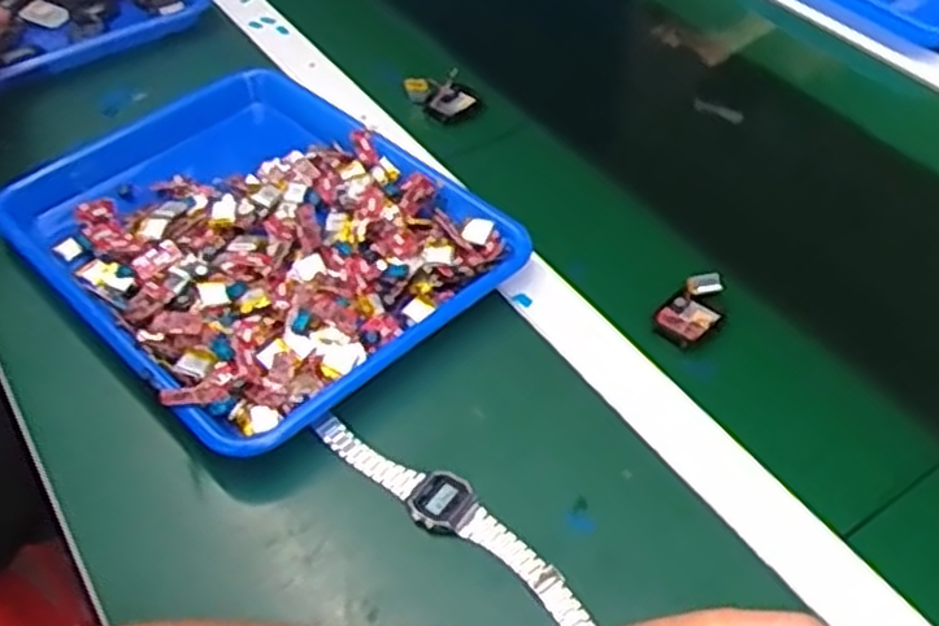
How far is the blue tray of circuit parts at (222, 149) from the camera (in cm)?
66.1
